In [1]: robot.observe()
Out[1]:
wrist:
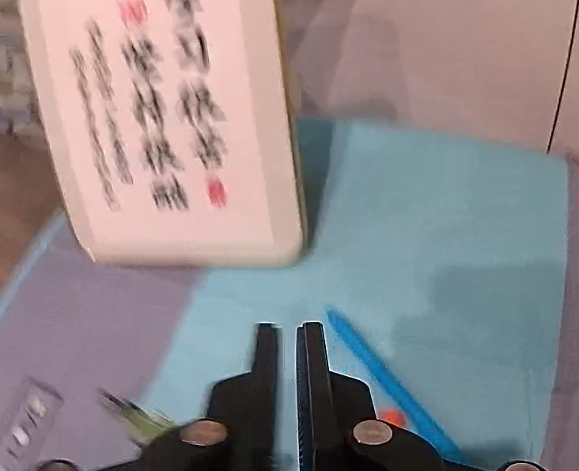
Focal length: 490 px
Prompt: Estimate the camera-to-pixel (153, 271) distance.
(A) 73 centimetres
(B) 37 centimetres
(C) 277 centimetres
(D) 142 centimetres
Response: B

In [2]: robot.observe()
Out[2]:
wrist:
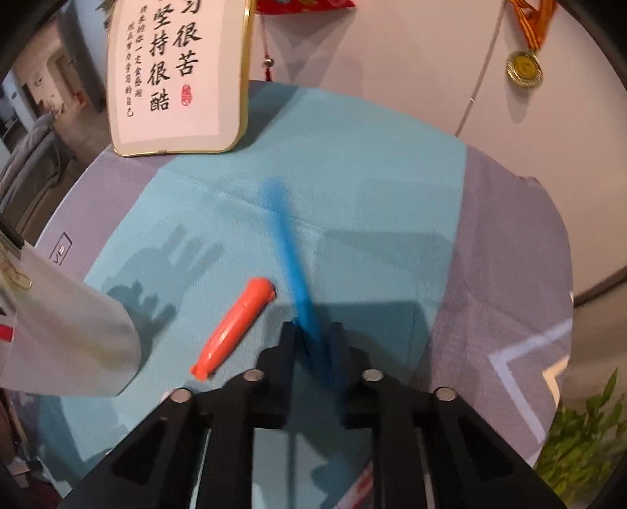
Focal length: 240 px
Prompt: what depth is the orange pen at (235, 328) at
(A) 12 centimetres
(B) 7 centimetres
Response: A

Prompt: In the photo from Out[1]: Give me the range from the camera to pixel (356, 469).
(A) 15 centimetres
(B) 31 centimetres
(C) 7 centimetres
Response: C

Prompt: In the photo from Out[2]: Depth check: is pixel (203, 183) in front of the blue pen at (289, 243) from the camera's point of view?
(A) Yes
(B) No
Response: B

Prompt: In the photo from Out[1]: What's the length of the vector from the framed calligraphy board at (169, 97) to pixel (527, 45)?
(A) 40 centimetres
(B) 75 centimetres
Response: A

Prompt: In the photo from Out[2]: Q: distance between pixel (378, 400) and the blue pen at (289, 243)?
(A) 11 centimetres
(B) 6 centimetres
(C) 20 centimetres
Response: A

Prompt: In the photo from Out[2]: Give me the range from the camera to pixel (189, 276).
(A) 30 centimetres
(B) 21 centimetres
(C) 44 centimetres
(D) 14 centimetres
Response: D

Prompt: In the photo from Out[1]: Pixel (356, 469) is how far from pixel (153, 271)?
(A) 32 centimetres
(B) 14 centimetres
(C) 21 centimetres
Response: A

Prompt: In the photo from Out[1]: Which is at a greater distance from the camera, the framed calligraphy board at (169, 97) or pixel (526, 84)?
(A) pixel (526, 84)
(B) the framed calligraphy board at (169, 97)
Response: A

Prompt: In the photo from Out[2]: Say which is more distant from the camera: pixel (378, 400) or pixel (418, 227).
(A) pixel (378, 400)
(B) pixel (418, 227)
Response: B

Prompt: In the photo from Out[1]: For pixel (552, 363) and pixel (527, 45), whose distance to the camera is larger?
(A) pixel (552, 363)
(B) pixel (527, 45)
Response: B

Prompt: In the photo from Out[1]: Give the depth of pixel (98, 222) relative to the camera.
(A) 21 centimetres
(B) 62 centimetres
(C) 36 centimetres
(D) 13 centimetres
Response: C

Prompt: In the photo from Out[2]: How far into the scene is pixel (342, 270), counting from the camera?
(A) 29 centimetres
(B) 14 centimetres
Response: B

